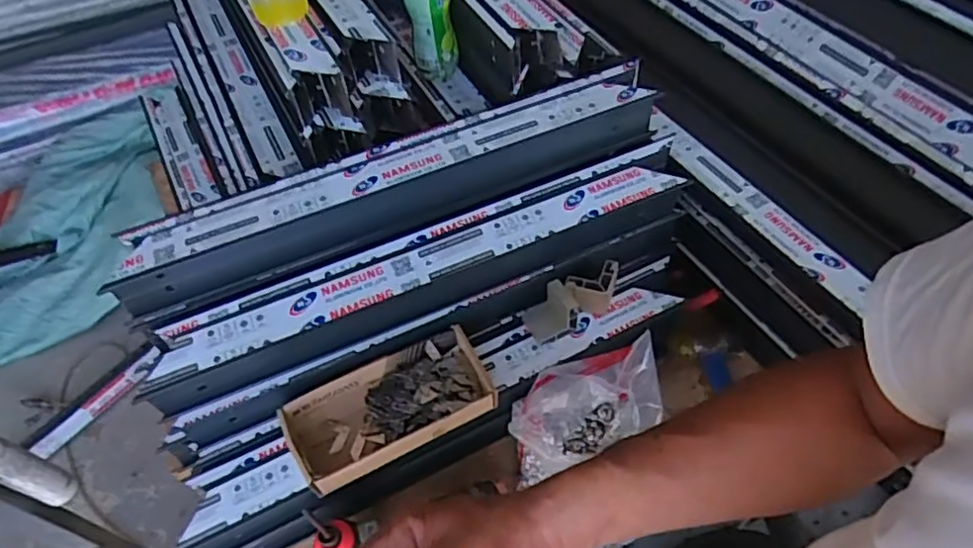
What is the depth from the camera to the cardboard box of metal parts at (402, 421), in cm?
65.1
